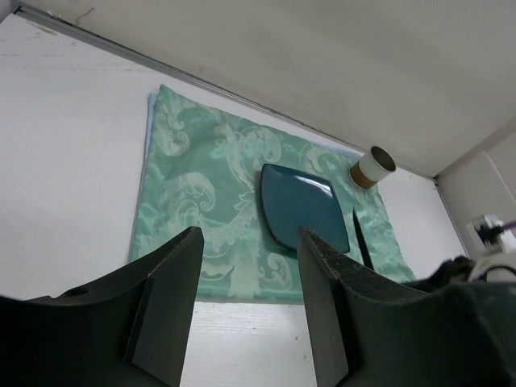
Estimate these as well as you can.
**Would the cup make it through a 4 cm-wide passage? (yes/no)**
no

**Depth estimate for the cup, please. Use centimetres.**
It's roughly 69.7 cm from the lens.

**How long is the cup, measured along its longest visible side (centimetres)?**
Probably 10.4 cm.

